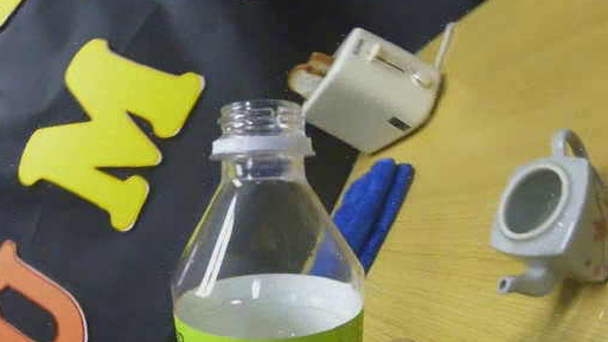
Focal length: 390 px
* **farther of the surface at [164, 179] and the surface at [524, 111]:** surface at [164, 179]
* **distant one of the surface at [413, 264], the surface at [328, 289]:** surface at [413, 264]
* **the surface at [168, 234] distance to camera (millimetres):** 579
* **closer to camera (the surface at [192, 264] vs the surface at [34, 134]):** surface at [192, 264]
